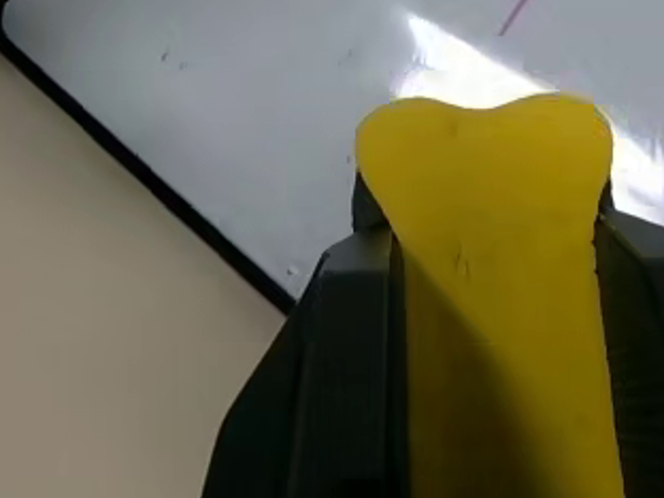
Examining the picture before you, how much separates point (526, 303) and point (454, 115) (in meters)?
0.03

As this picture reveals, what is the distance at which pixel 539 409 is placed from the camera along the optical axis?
0.09m

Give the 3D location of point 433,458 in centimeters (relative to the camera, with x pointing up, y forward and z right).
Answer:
(-2.2, 9.2, 1.1)

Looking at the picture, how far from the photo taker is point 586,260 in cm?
9.5

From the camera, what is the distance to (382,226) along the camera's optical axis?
0.332 feet

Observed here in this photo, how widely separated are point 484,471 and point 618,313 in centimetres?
2.2

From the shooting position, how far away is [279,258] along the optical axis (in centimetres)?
17.3

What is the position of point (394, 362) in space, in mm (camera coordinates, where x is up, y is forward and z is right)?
(-10, 74, 6)

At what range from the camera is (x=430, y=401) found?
0.306ft

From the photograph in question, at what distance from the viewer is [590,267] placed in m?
0.10

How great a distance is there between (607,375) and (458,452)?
0.02 meters

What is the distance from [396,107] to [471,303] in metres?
0.03

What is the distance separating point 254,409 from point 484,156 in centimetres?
4.8

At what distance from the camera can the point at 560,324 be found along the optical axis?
92mm

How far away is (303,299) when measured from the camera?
85 millimetres

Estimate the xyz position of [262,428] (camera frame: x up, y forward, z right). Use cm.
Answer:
(-1.4, 6.8, -0.5)

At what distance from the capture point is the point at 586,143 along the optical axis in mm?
102

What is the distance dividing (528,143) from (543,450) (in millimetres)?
37
